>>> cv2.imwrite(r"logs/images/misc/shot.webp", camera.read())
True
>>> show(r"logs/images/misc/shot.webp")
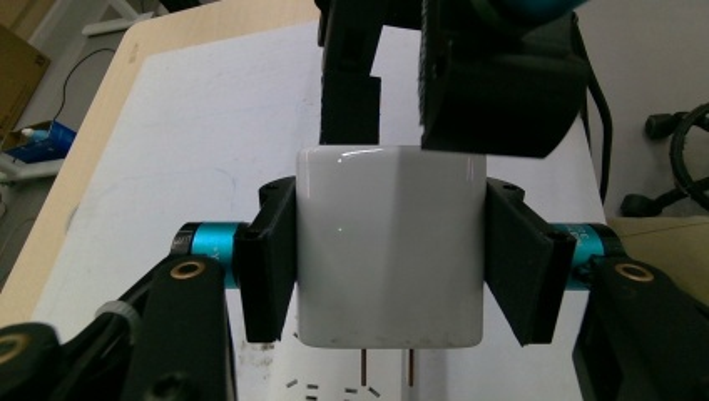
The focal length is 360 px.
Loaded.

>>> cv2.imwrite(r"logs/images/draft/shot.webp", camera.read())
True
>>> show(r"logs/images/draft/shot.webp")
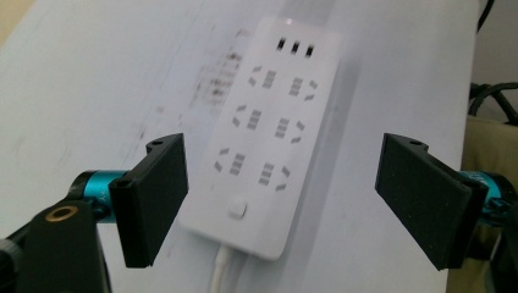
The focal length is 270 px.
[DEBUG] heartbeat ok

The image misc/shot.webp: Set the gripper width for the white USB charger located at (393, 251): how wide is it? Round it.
About 5 centimetres.
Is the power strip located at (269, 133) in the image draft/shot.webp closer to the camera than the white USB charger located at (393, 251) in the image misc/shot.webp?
No.
